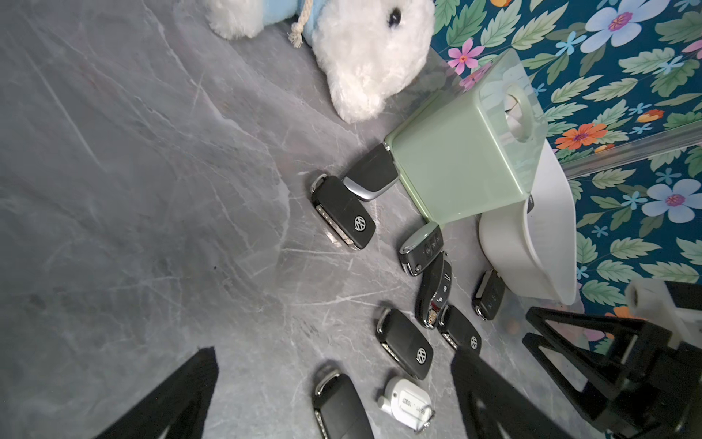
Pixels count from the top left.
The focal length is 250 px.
Question: How far sideways, vertically and forward or back is the little white fob at pixel (x=406, y=403) from the tool tip? Reply in plain English.
Answer: 56 millimeters to the right, 134 millimeters down and 57 millimeters forward, gripper frame.

Question: Work out how far the gripper fingertips are from the black car key at pixel (x=400, y=337). Reply in plain English.
Answer: It's 138 millimeters.

